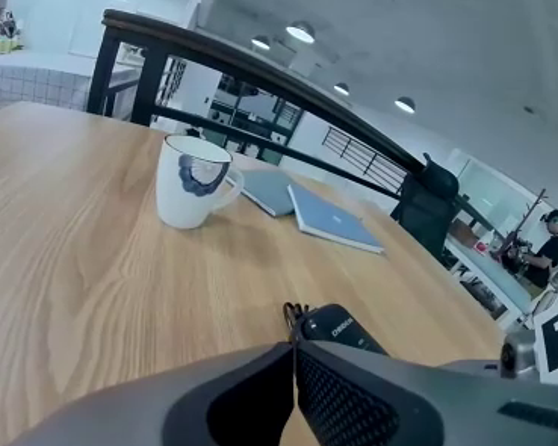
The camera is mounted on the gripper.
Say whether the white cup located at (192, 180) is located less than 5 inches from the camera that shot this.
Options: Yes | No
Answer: No
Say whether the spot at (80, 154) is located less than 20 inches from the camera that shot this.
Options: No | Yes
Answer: Yes
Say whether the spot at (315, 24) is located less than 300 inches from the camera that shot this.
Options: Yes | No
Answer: Yes
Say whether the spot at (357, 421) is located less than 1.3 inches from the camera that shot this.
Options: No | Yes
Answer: No
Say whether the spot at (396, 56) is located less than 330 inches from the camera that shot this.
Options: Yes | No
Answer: Yes
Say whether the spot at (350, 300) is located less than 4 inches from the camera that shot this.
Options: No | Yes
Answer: No
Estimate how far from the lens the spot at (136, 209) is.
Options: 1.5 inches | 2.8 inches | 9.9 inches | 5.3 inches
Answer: 9.9 inches
